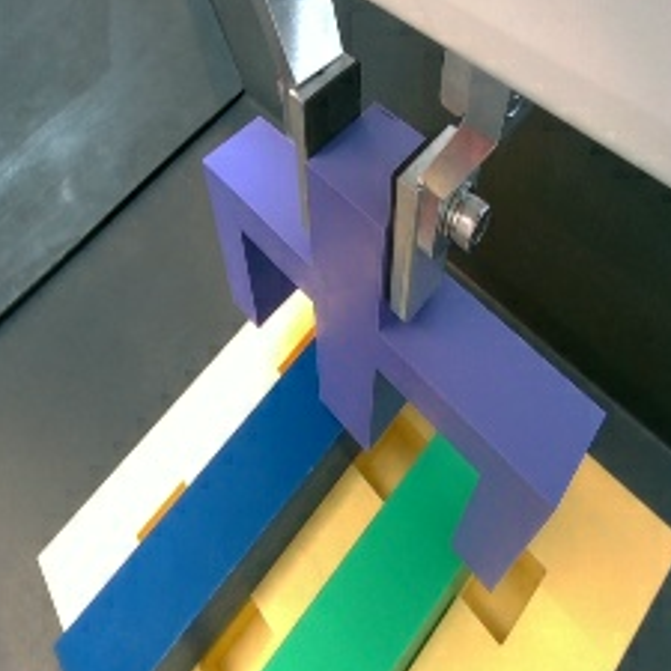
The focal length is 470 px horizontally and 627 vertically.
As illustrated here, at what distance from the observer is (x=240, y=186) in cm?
17.8

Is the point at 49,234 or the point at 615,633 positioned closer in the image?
the point at 615,633

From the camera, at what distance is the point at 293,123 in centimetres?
13.1

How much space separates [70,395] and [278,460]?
0.24 meters

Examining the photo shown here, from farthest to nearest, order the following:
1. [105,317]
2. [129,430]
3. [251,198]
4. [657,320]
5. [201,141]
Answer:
[201,141]
[105,317]
[129,430]
[657,320]
[251,198]

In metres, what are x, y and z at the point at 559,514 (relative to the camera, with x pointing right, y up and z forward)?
(0.103, -0.062, 0.211)

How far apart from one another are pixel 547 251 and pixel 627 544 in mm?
136

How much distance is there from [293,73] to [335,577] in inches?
5.71

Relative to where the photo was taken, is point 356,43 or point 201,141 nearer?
point 356,43

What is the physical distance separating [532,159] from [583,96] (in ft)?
0.72

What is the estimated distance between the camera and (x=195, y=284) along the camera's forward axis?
39.1cm

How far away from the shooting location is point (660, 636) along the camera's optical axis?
8.94 inches

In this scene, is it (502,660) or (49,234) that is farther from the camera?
(49,234)

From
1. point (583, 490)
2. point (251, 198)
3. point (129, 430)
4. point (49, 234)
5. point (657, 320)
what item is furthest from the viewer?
point (49, 234)

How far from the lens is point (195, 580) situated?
19.9 cm

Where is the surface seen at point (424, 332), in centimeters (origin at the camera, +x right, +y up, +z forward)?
(2.8, 0.1, 14.5)

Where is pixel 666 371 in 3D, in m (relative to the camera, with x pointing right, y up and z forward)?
(0.181, -0.015, 0.249)

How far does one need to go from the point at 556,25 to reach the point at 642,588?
19.6 cm

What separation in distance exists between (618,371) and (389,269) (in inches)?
8.23

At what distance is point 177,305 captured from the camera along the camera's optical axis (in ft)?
1.26

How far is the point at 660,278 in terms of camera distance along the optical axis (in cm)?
23.5

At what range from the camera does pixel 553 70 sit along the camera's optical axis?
0.227 ft

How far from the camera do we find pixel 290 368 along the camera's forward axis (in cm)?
23.4
